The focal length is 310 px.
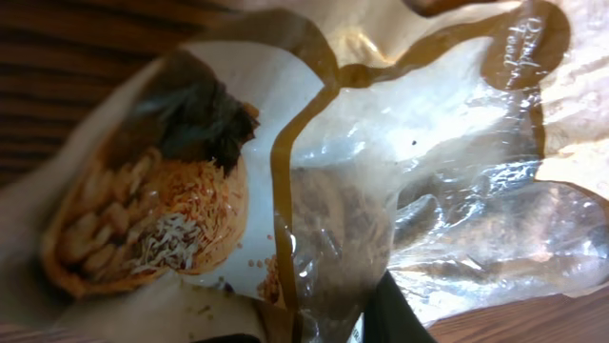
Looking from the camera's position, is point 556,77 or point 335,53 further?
point 556,77

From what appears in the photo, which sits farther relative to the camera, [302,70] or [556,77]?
[556,77]

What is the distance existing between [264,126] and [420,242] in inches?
2.61

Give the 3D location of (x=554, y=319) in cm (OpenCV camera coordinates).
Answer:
(17.8, 10.5, 21.9)

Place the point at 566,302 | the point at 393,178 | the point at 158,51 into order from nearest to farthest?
the point at 158,51 → the point at 393,178 → the point at 566,302

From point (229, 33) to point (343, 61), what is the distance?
27 millimetres

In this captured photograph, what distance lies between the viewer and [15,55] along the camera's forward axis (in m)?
0.057

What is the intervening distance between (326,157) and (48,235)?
2.60 inches

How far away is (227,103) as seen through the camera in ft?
0.219

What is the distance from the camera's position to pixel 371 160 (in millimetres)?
88

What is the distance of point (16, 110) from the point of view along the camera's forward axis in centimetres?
6.1

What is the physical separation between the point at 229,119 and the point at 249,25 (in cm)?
2.1

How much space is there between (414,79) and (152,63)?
0.064 m

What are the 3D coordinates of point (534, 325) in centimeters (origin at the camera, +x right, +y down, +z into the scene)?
(15.8, 10.6, 21.1)

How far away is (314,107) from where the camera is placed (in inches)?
2.98

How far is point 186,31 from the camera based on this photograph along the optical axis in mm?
65

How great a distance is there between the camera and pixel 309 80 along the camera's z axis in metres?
0.072

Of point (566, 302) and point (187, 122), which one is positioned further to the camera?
point (566, 302)

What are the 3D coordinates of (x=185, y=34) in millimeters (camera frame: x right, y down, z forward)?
(-25, -29, 65)

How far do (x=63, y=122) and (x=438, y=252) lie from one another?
0.369 ft

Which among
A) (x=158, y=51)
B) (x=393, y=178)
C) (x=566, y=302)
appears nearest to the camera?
(x=158, y=51)

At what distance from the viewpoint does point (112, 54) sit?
0.062 m

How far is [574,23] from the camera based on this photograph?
0.306 feet
